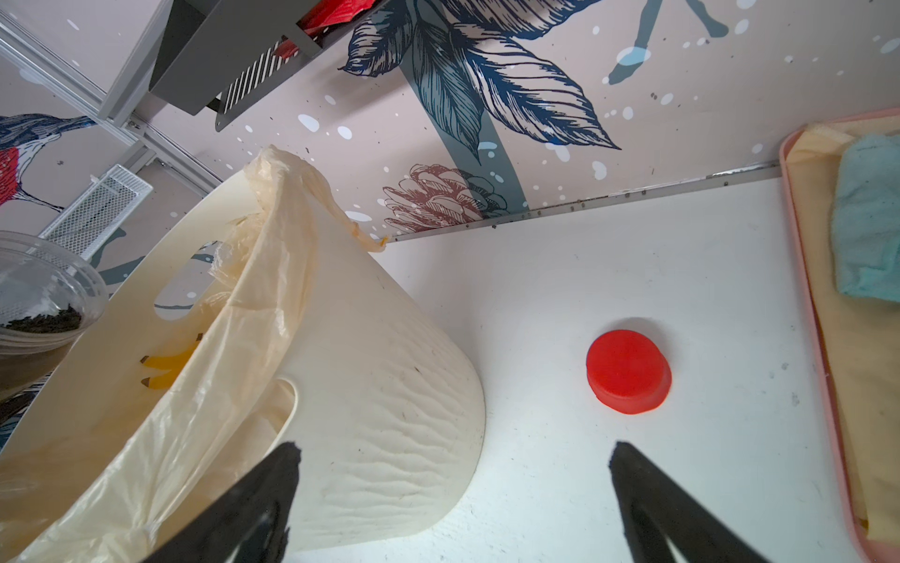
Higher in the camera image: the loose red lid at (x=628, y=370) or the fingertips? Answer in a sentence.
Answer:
The loose red lid at (x=628, y=370) is higher in the camera image.
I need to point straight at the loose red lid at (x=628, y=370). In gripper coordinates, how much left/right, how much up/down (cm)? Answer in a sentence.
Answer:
In the end effector's frame, pointing the fingers straight at the loose red lid at (x=628, y=370) calls for a shift of 16.0 cm right and 11.3 cm down.
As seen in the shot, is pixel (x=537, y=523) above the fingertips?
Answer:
Nope.
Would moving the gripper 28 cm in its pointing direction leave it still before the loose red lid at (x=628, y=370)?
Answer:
nope
